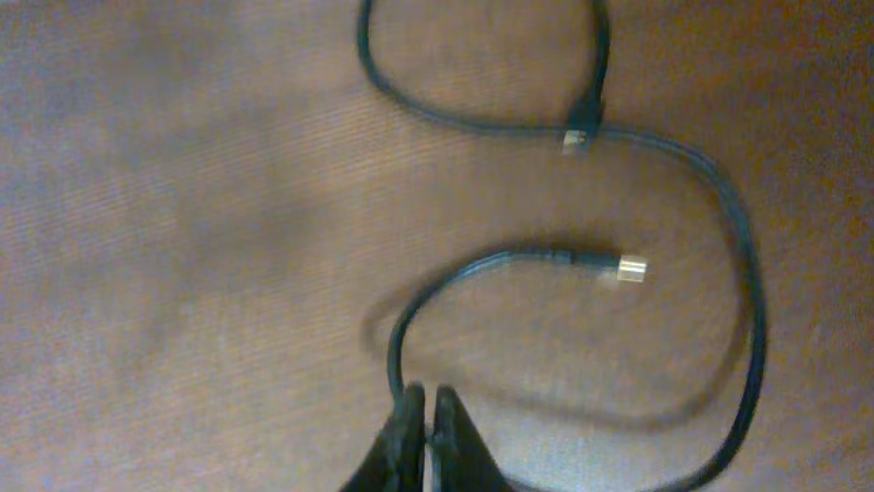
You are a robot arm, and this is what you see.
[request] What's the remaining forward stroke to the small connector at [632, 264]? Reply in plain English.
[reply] Looking down the gripper's axis, the fingertips are behind the small connector at [632, 264] by 12.1 centimeters.
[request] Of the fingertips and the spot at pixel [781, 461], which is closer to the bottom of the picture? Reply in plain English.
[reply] The spot at pixel [781, 461] is closer to the bottom edge than the fingertips.
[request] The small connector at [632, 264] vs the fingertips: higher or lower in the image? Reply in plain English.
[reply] In the image, the small connector at [632, 264] appears higher than the fingertips.
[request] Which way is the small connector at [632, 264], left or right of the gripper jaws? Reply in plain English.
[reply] In the photo, the small connector at [632, 264] is found to the right of the gripper.
